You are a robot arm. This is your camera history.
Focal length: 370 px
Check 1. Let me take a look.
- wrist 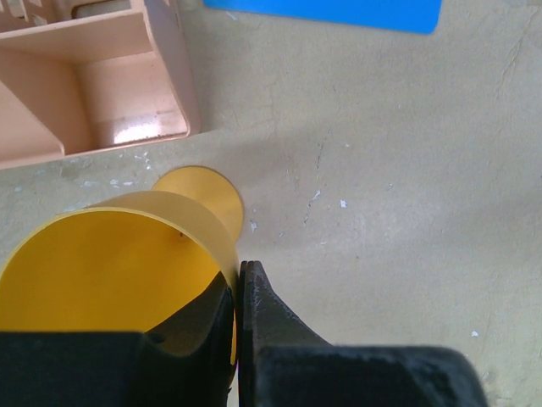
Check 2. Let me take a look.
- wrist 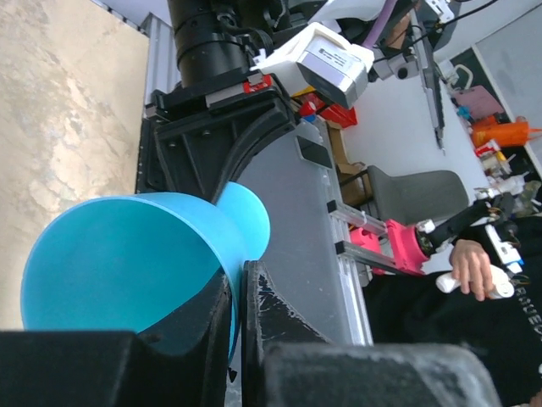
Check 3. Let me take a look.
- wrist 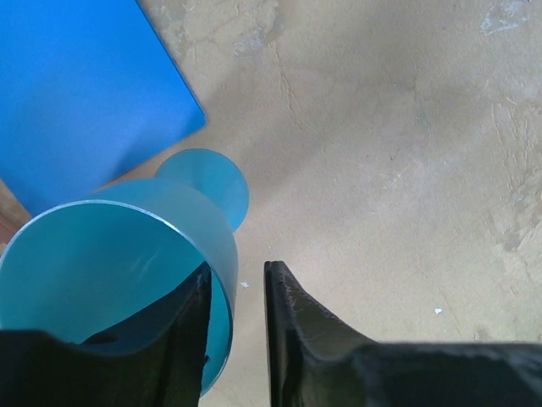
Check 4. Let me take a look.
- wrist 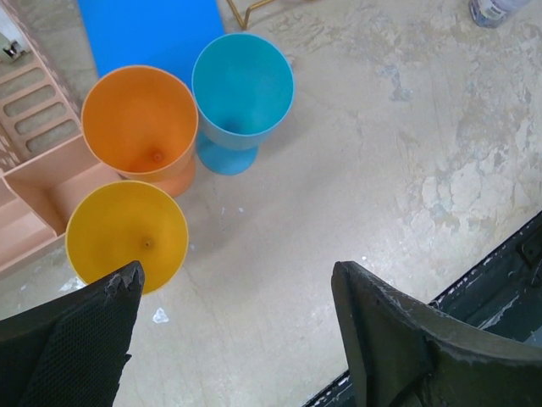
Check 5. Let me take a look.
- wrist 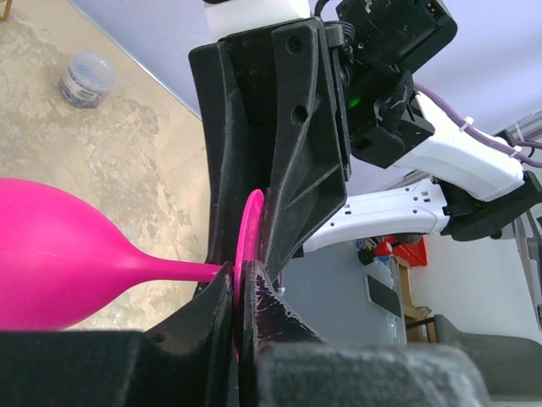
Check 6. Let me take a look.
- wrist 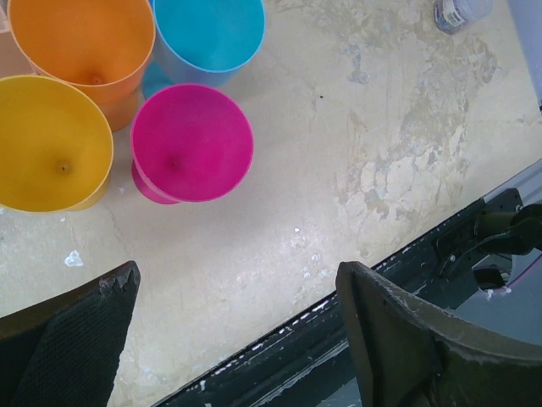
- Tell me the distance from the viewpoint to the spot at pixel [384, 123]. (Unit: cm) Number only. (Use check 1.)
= 26.7
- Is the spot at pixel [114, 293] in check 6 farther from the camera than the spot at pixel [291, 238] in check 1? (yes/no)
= no
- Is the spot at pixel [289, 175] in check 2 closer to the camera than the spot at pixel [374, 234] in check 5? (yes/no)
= no
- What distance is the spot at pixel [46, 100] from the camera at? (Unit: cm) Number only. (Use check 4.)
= 40.6
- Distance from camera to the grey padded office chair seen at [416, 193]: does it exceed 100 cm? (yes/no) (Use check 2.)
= yes
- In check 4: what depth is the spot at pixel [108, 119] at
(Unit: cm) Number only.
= 28.7
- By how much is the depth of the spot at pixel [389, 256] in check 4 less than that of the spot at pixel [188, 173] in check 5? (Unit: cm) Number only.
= 14.6
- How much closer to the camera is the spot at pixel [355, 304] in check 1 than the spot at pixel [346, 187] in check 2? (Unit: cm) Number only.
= 228.9
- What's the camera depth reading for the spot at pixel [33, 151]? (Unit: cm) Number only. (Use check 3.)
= 26.4
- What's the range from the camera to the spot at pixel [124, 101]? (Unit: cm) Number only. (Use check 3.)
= 25.5
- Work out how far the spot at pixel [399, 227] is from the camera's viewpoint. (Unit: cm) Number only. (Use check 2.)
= 110.0
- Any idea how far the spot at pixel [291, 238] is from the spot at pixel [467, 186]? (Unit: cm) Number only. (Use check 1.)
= 14.0
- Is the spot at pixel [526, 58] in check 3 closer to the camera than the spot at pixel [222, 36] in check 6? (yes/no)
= yes
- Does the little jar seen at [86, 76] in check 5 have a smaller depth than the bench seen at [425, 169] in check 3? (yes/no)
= no
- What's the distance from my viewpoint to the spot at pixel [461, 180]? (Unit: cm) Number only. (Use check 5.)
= 39.8
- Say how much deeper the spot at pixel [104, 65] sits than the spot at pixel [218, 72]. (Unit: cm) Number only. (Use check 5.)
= 31.1
